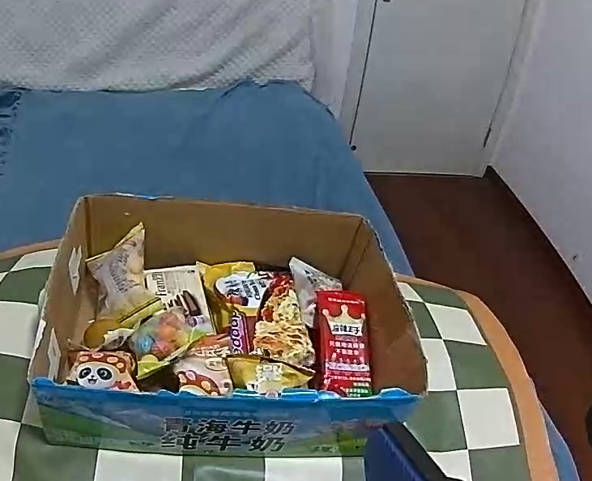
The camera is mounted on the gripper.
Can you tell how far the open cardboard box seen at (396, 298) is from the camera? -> 525 millimeters
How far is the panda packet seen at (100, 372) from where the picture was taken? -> 420 millimeters
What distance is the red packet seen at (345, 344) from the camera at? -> 533 millimeters
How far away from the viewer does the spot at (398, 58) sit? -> 2024 millimeters
